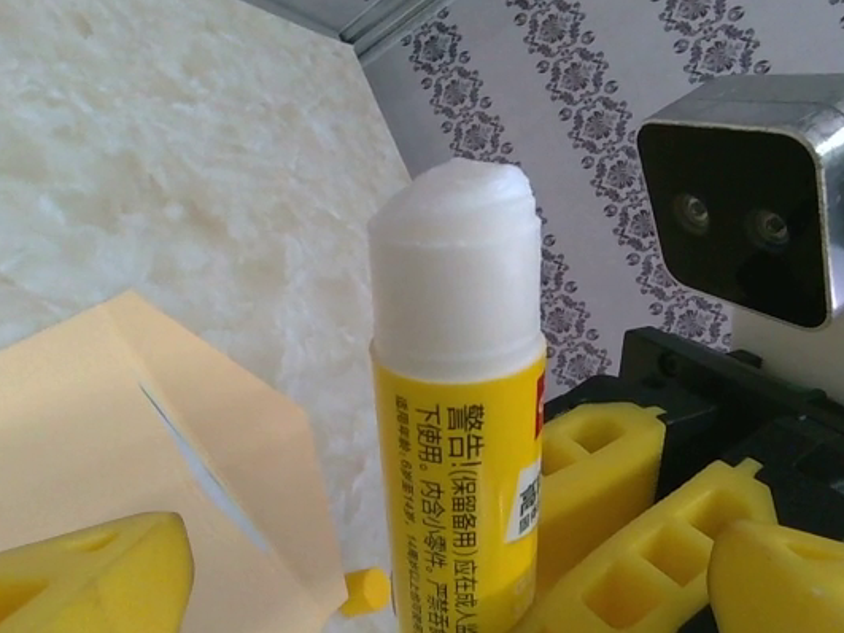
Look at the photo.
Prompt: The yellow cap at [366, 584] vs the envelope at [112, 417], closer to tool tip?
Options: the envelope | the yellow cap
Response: the envelope

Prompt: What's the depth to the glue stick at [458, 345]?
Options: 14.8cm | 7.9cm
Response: 7.9cm

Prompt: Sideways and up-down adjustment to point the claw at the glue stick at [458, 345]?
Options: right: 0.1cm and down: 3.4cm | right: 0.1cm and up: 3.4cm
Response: right: 0.1cm and up: 3.4cm

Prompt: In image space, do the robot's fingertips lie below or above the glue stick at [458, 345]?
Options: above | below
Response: below

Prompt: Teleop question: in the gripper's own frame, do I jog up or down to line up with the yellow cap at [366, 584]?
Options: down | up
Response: down

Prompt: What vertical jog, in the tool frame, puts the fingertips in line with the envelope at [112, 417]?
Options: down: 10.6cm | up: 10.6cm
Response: down: 10.6cm

